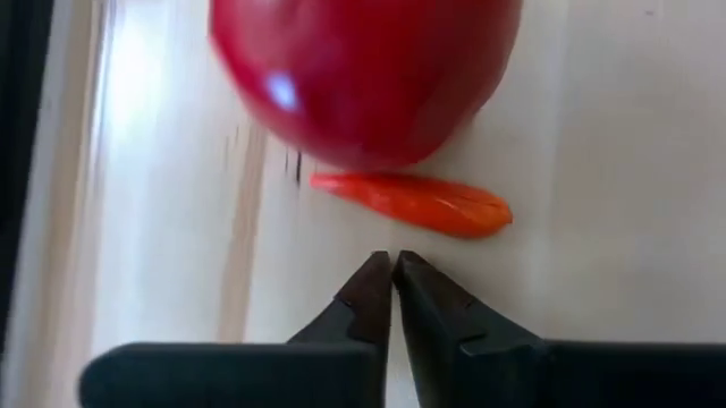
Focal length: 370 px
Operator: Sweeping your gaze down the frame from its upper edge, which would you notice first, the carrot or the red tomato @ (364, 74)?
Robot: the red tomato
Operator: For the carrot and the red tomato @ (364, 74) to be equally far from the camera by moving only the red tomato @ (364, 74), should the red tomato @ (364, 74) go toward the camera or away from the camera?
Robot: away from the camera
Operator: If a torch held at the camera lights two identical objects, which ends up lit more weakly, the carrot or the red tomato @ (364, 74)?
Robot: the carrot
